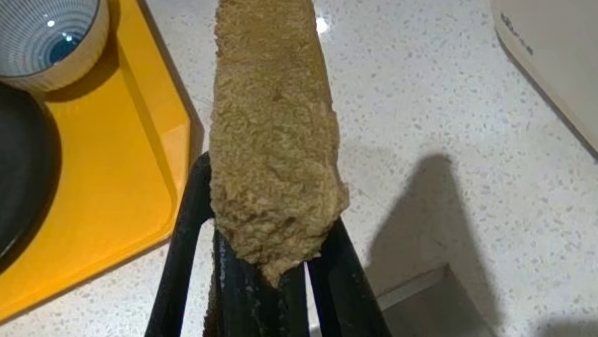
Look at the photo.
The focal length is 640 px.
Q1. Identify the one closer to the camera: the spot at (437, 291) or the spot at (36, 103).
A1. The spot at (437, 291).

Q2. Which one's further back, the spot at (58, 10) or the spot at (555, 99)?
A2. The spot at (58, 10).

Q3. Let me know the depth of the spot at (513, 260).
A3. 40.3 centimetres.

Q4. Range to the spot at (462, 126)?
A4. 44.4 centimetres.

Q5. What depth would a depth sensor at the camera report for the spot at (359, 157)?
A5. 44.8 centimetres.

